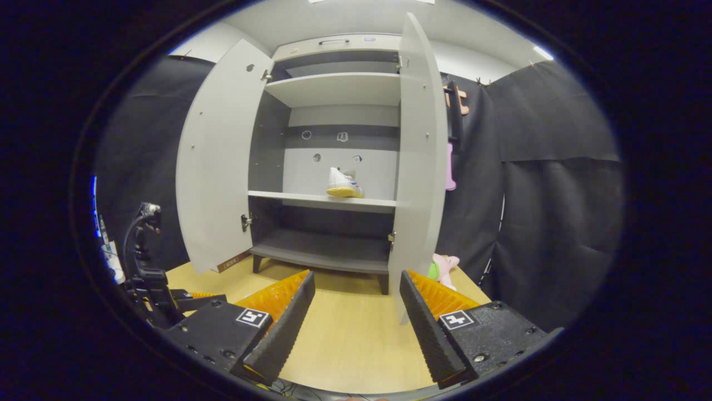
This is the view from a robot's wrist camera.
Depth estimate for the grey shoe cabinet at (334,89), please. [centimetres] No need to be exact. Roughly 51 centimetres from the viewpoint.
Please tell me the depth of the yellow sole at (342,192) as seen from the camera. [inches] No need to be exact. 17 inches.
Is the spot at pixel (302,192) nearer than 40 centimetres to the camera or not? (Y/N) N
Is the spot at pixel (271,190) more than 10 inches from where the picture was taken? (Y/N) Y
